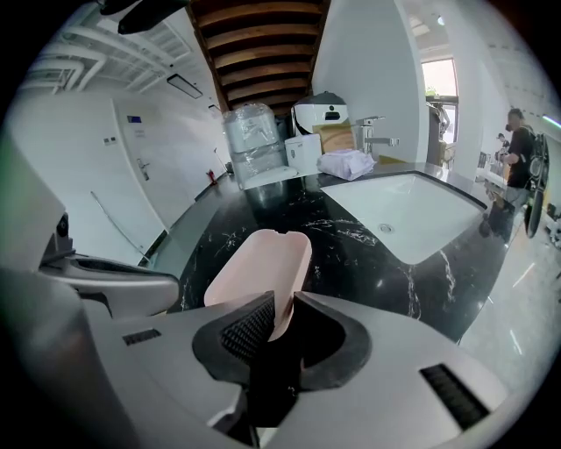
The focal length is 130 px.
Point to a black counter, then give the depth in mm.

(350, 253), 148 mm

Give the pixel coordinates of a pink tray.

(263, 272)

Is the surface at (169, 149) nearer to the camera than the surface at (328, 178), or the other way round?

The surface at (328, 178)

